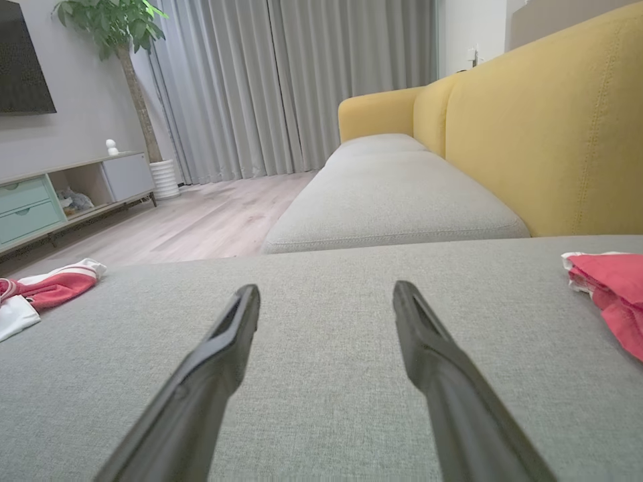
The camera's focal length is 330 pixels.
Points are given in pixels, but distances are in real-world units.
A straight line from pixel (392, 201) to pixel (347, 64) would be 327.3 cm long.
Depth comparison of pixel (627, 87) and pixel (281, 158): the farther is pixel (281, 158).
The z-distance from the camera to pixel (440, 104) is 164.5 cm.
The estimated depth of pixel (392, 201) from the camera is 75.8 cm.
